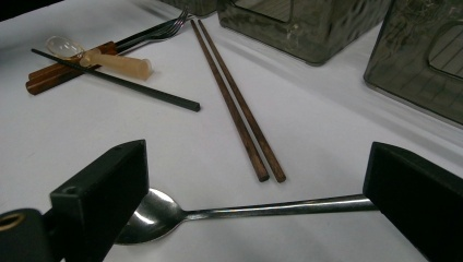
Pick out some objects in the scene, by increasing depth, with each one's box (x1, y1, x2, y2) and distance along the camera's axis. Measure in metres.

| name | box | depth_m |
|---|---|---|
| silver metal spoon | [116, 189, 378, 245] | 0.143 |
| brown wooden chopstick | [191, 20, 269, 181] | 0.148 |
| transparent gray plastic container | [364, 0, 463, 128] | 0.156 |
| transparent gray plastic container | [217, 0, 391, 66] | 0.200 |
| clear plastic spoon | [46, 36, 153, 80] | 0.266 |

